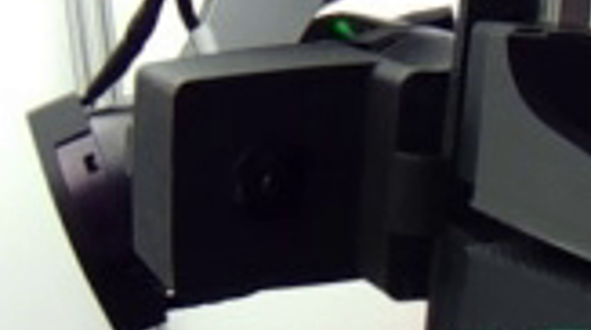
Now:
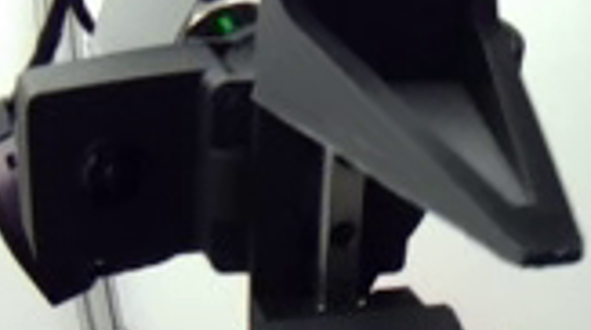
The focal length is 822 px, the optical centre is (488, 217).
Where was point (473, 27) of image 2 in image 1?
moved
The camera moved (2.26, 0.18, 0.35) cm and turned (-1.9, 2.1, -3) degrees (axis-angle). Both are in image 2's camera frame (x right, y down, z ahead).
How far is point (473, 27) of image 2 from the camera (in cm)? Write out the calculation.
Match in image 1: it moved, so can't triangulate
Depth ≈ 16.4 cm
